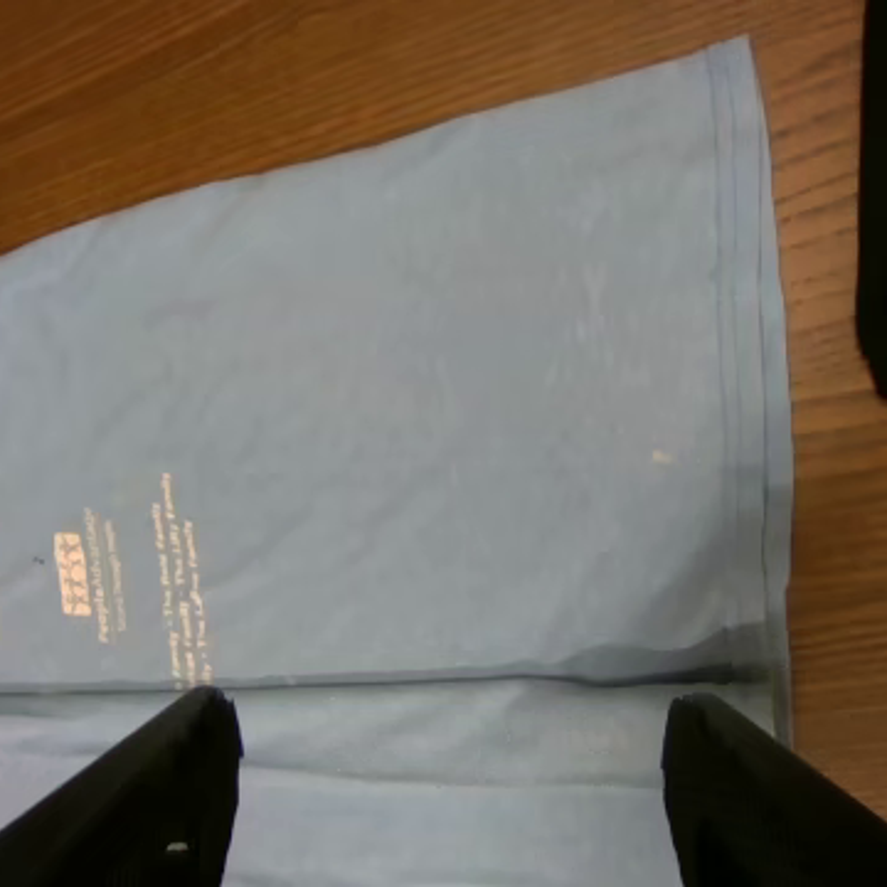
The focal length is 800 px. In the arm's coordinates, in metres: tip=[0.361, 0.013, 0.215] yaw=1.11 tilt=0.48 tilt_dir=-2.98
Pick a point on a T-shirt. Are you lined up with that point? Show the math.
T-shirt: at (338, 427)
Where the gripper would land: (622, 507)
Gap right in the picture ≈ -0.121 m
Gap up in the picture ≈ 0.029 m
Picture right, in the arm's axes = (cos(yaw), sin(yaw)) = (cos(1.11), sin(1.11)) = (0.445, 0.896)
Picture up, in the arm's axes = (-sin(yaw), cos(yaw)) = (-0.896, 0.445)
Move = gap right · picture right + gap up · picture up = -0.121 · (0.445, 0.896) + 0.029 · (-0.896, 0.445) = (-0.080, -0.096) m
New position = tip + move = (0.361, 0.013) + (-0.080, -0.096) = (0.281, -0.083) m
Distance to move = √((-0.080)² + (-0.096)²) = 0.125 m
Lined up (within 0.02 m)? 0.125 ≥ 0.02, so no
